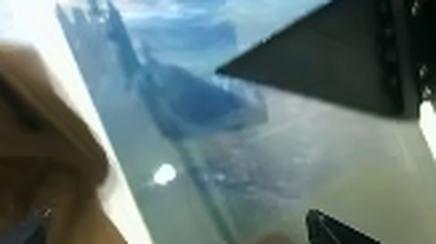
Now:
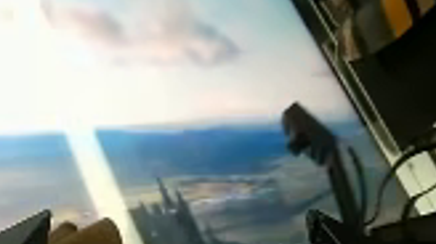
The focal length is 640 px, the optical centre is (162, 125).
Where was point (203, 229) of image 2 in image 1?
[138, 47]
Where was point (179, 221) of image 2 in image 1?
[109, 34]
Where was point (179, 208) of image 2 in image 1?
[110, 18]
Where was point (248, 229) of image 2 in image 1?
[193, 53]
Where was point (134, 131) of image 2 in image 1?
out of view
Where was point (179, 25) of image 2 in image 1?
out of view
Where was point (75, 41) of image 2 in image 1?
out of view
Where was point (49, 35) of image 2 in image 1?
out of view
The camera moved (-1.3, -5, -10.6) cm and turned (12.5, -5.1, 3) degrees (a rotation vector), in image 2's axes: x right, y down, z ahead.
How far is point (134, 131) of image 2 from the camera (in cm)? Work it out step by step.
Same point in image 1: out of view, so can't triangulate
Depth ~ 59.4 cm
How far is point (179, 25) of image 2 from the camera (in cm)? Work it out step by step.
Same point in image 1: out of view, so can't triangulate
Depth ~ 74.5 cm
